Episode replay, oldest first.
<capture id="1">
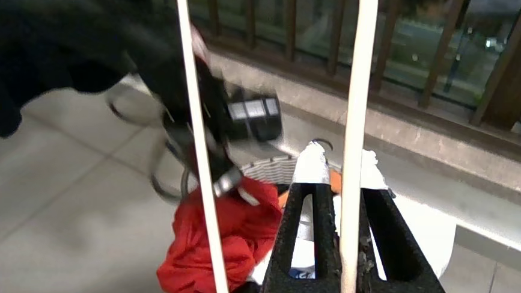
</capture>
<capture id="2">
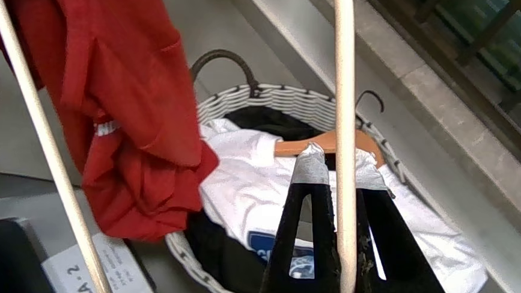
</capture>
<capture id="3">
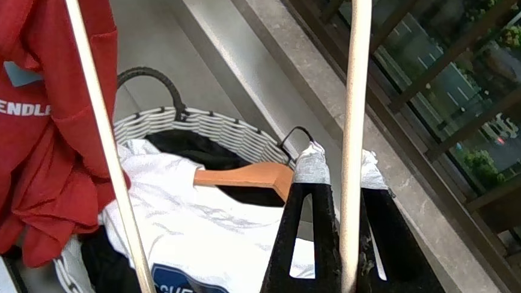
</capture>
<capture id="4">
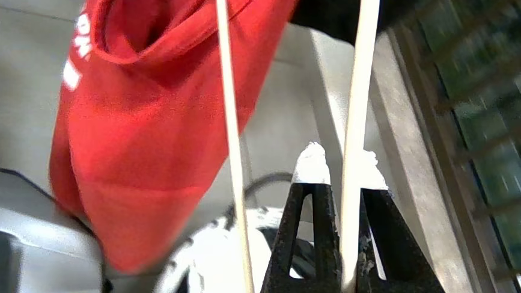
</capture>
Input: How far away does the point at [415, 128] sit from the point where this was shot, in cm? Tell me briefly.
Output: Approximately 86.4 centimetres.
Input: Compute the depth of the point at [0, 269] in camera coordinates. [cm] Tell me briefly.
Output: 47.8 centimetres from the camera.
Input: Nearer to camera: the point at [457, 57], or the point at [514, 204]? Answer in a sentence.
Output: The point at [514, 204] is closer.
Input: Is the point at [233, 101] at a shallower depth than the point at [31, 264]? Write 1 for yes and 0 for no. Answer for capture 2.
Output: 0
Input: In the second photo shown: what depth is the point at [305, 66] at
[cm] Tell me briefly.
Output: 106.4 centimetres or so.
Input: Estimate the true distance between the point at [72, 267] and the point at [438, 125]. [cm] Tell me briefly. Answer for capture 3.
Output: About 67.6 centimetres apart.
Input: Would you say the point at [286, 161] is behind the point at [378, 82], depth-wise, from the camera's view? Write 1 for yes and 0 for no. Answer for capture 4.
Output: 1
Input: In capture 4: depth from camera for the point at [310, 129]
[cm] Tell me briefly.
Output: 119.2 centimetres, roughly.
